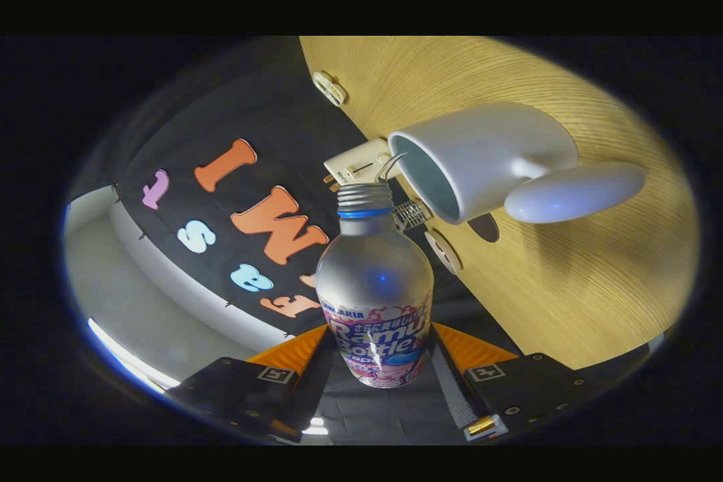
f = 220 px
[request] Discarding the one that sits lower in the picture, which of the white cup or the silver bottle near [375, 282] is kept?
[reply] The white cup.
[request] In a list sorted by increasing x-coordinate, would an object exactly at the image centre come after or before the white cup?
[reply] Before.
